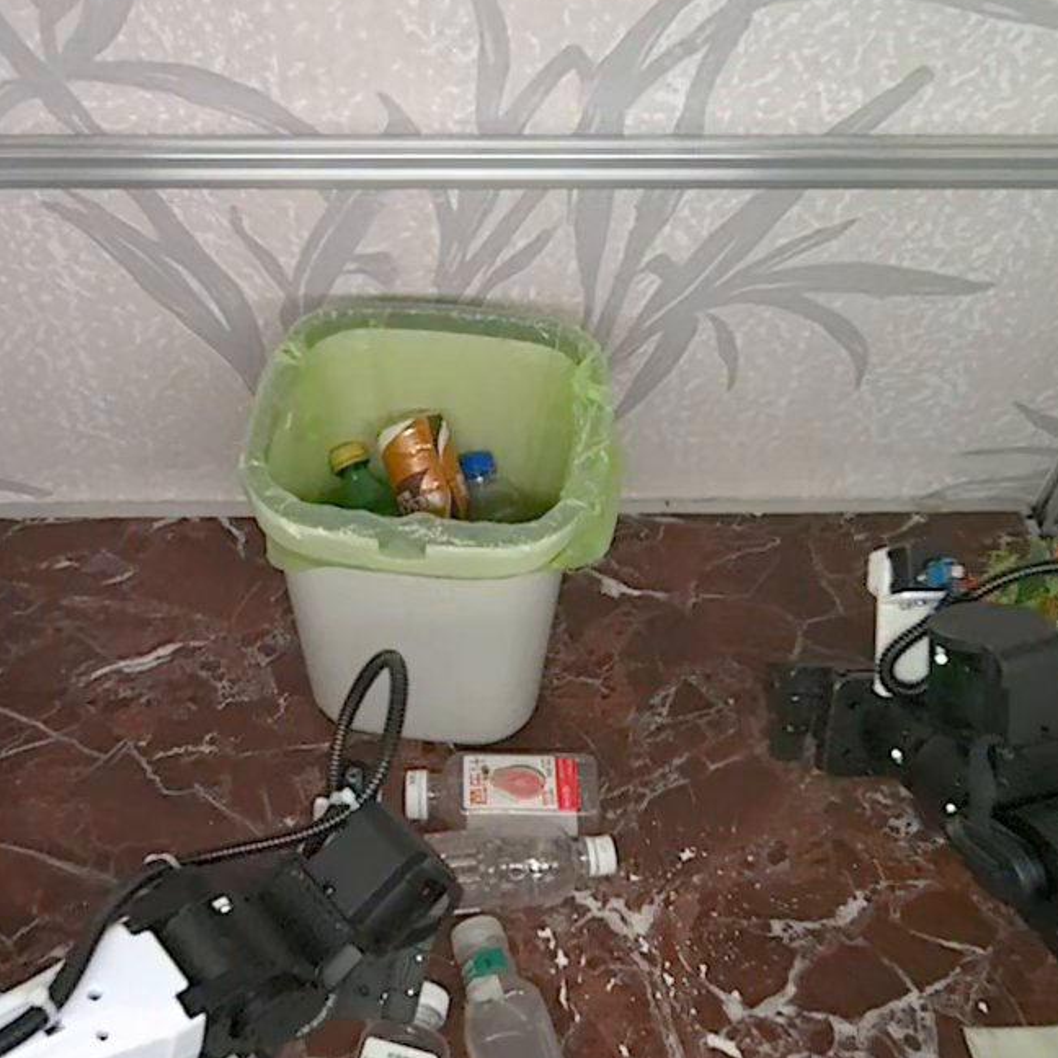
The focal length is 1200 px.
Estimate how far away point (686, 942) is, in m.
0.94
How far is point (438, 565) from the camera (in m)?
0.82
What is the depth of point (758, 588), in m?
1.19
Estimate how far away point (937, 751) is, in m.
0.66
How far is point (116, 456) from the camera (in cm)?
123.4
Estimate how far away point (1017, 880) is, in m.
0.57
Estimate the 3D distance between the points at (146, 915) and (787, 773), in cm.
66.5
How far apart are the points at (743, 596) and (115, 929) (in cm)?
79.6
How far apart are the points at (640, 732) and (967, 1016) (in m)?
0.34
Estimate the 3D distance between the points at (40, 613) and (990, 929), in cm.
88.6
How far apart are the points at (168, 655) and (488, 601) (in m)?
0.36
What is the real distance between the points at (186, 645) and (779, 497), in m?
0.64
